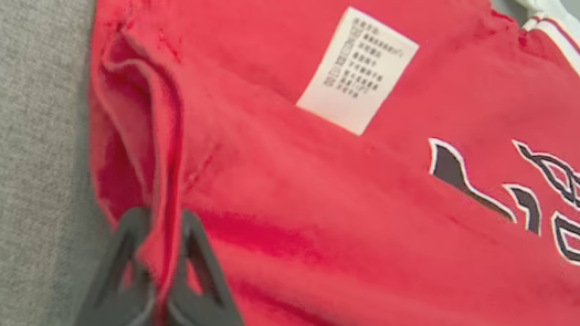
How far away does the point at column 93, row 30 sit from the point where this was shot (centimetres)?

16 centimetres.

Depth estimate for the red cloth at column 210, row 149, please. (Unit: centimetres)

15 centimetres.

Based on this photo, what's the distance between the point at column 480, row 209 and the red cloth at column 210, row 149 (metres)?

0.13 metres.

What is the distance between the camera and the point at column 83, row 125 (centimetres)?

14 centimetres.

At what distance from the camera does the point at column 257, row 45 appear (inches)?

8 inches.

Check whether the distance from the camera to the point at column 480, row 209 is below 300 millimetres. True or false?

True.

